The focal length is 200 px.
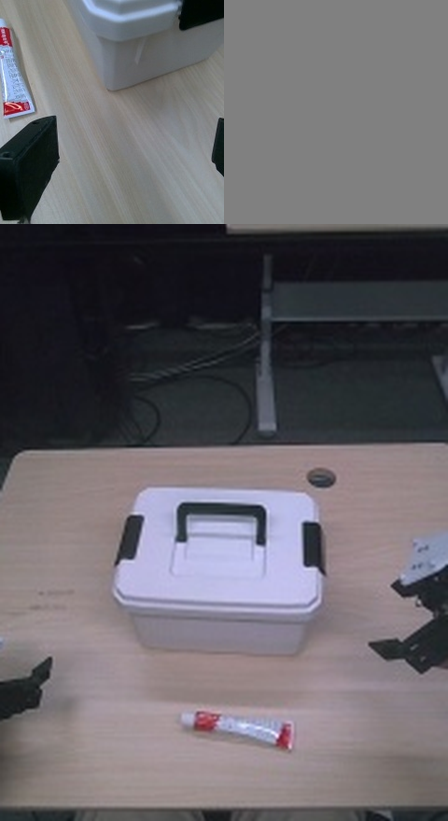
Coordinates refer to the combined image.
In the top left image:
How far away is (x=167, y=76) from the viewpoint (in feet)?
0.876

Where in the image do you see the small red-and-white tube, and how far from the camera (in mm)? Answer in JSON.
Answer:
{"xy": [12, 70], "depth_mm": 243}

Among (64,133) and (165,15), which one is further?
(64,133)

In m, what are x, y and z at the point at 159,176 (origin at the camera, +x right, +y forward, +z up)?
(0.054, 0.225, -0.073)

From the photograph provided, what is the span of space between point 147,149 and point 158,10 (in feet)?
0.501

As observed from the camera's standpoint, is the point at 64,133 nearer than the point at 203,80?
Yes

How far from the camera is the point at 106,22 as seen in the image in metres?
0.126

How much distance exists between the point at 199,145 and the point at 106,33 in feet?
0.579

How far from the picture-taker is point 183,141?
24.0 cm

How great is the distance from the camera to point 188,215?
214 millimetres

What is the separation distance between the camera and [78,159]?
0.746ft

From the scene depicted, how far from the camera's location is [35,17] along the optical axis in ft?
0.943

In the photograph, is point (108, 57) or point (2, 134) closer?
point (108, 57)

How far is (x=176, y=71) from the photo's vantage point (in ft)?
0.886

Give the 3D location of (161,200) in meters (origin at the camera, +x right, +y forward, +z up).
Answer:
(0.054, 0.218, -0.096)

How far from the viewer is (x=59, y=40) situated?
0.277 meters

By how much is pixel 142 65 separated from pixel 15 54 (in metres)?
0.161

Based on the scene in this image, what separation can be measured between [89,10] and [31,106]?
0.496ft
